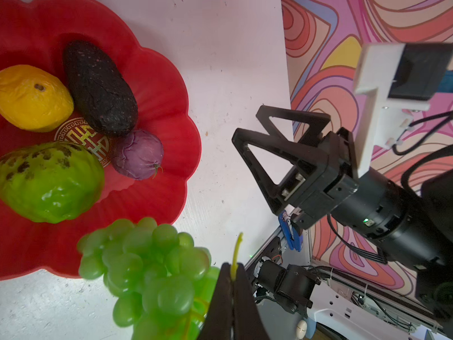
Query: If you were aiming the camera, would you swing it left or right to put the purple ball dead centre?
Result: Left
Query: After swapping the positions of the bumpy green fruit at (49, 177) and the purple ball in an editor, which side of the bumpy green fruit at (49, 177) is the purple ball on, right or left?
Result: Left
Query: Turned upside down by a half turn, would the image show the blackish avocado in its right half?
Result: Yes
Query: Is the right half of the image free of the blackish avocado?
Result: Yes
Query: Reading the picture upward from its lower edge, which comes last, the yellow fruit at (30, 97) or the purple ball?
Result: The yellow fruit
